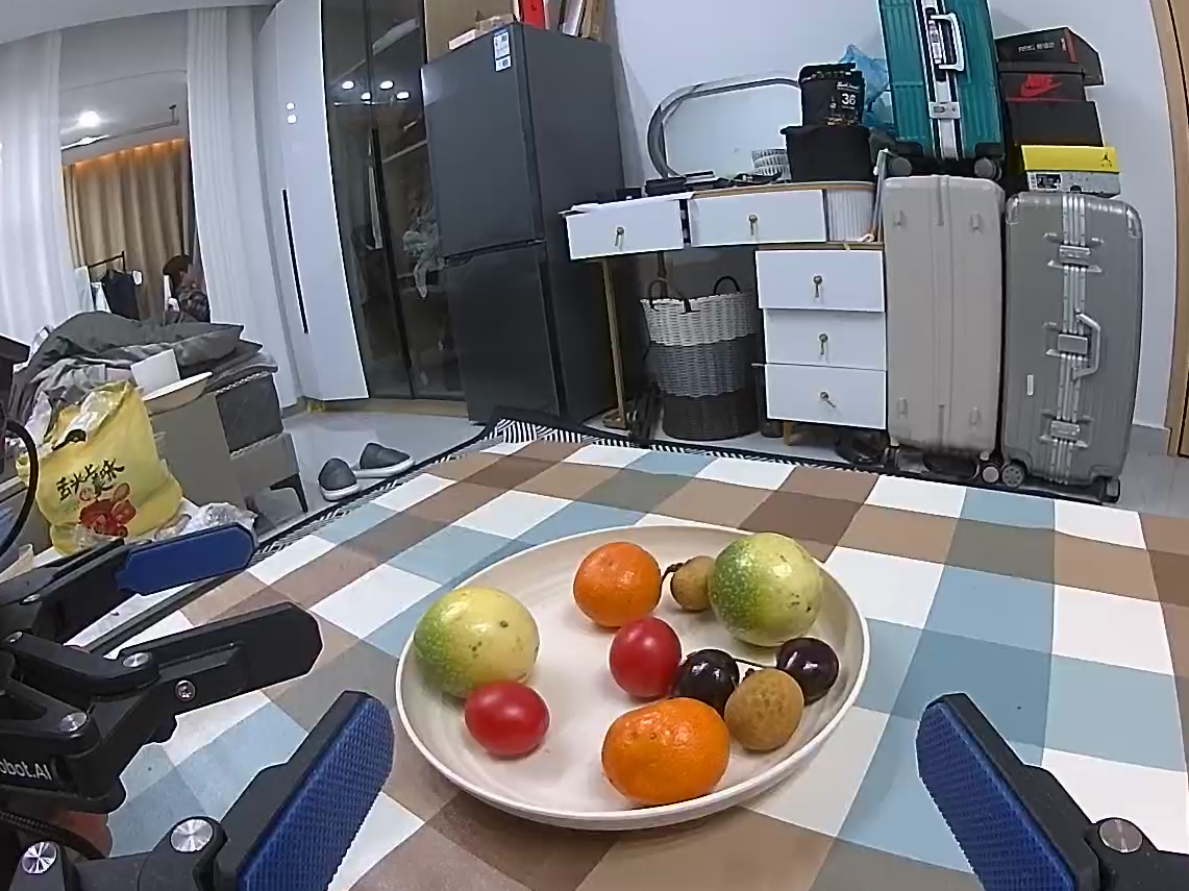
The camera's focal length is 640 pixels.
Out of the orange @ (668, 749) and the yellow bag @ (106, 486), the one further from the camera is the yellow bag.
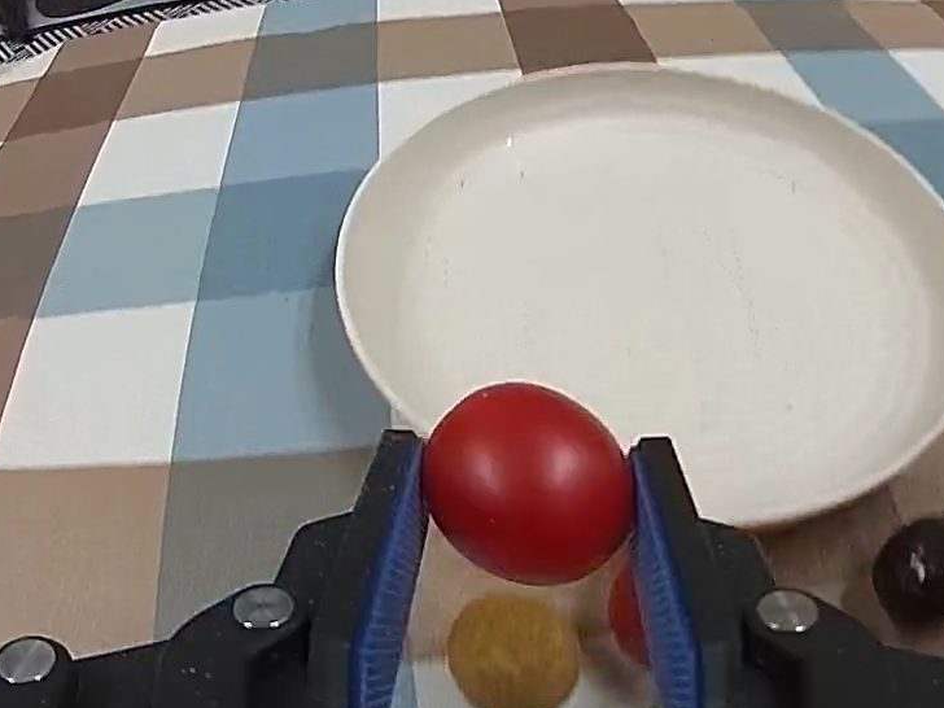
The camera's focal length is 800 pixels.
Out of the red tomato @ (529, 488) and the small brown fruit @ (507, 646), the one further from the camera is the small brown fruit.
